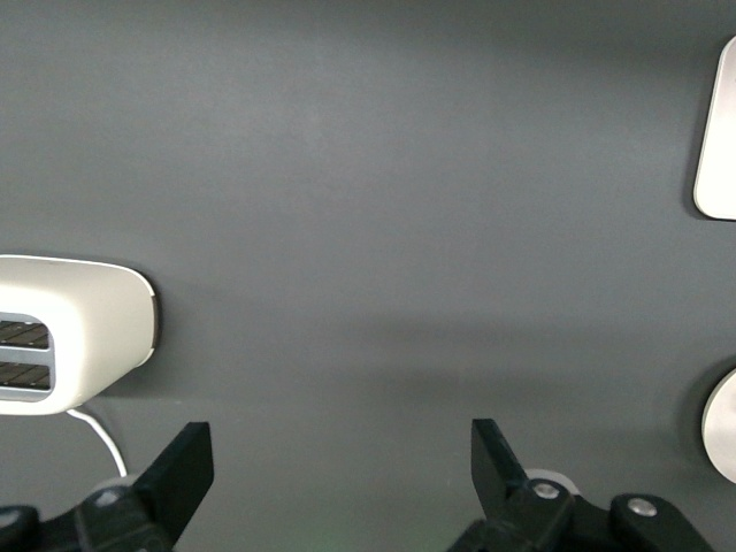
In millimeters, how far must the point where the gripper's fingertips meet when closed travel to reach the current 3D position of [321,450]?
487

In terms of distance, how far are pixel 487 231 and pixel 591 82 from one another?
0.711ft

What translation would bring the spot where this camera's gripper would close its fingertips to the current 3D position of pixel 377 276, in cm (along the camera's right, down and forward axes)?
(1.8, -6.8, 41.0)

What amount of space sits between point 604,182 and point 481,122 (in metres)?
0.174

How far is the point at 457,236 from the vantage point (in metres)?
0.566

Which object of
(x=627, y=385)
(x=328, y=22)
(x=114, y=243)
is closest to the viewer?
(x=328, y=22)

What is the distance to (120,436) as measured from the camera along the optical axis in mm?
610

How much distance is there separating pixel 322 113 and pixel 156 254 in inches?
10.81

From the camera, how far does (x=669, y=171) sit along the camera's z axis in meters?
0.555

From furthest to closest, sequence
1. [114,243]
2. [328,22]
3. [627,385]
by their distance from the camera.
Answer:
[627,385] → [114,243] → [328,22]

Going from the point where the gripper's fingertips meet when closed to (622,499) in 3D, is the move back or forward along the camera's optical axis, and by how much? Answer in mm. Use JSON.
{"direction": "back", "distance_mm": 64}

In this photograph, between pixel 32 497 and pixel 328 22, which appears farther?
pixel 32 497

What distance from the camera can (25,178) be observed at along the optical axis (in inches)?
21.52

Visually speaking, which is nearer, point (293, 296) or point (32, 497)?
point (293, 296)

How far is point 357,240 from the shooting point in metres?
0.566

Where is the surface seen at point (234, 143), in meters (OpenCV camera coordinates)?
(-0.168, -0.168, 0.543)

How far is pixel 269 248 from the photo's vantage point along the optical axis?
566 millimetres

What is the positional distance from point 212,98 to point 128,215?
0.180 meters

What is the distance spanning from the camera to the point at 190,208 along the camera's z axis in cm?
55.6

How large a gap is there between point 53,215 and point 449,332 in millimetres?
525

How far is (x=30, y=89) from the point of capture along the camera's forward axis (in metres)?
0.528

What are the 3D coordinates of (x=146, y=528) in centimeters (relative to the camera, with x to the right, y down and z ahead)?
(-4.6, 5.1, 9.1)

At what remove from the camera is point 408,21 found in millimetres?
521

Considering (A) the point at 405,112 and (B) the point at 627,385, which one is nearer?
(A) the point at 405,112

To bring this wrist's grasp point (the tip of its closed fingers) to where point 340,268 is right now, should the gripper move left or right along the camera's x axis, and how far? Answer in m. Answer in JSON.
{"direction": "left", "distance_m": 0.029}

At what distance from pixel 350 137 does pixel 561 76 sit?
265 mm

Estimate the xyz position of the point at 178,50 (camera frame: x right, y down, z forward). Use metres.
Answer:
(-0.228, -0.273, 0.523)
